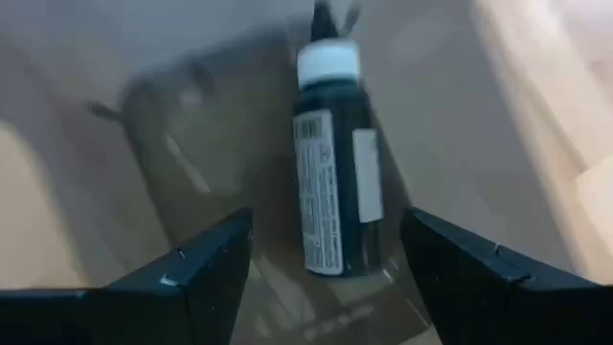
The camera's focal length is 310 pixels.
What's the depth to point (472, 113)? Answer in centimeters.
16.6
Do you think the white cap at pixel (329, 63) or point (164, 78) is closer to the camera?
white cap at pixel (329, 63)
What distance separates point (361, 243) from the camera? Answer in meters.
0.115
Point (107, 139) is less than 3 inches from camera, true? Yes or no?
no
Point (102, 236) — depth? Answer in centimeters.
15.3
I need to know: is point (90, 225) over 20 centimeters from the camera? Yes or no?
no
